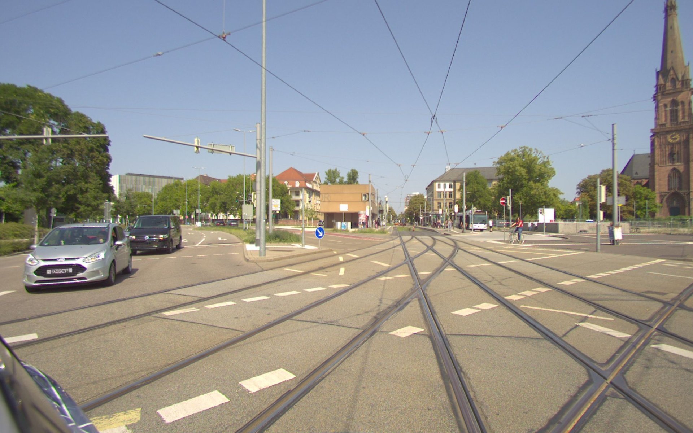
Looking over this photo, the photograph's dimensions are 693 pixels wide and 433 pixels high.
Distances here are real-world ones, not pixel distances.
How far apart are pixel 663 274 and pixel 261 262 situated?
12908 millimetres

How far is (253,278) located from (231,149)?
12917 millimetres

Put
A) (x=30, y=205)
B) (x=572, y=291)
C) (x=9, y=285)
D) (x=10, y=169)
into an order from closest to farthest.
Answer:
1. (x=572, y=291)
2. (x=9, y=285)
3. (x=30, y=205)
4. (x=10, y=169)

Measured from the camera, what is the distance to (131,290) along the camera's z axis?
8.77 metres

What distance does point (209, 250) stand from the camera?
22.6 metres

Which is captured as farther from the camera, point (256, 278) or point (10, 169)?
point (10, 169)

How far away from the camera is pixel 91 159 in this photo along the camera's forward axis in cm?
5273

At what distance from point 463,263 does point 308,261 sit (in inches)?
244

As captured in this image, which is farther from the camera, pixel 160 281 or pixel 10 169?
pixel 10 169

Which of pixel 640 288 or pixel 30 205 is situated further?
pixel 30 205

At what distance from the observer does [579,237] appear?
127ft

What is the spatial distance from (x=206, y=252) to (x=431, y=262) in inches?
546

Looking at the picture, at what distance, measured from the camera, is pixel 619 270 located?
39.0 ft

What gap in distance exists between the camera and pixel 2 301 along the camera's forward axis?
7.96m

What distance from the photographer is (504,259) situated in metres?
15.3

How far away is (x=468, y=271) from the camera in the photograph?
11.6 m

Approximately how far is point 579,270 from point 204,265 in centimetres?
1361

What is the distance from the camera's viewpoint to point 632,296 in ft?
24.6

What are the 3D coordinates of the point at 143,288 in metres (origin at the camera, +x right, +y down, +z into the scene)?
(-4.96, 1.79, 9.05)

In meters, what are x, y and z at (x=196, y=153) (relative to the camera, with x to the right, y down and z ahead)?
(-8.29, -3.43, 20.60)

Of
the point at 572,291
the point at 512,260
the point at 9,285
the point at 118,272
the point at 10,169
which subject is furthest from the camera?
the point at 10,169

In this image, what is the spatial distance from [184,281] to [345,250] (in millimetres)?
12859

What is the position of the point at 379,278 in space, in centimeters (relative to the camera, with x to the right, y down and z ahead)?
(111, 175, 1032)
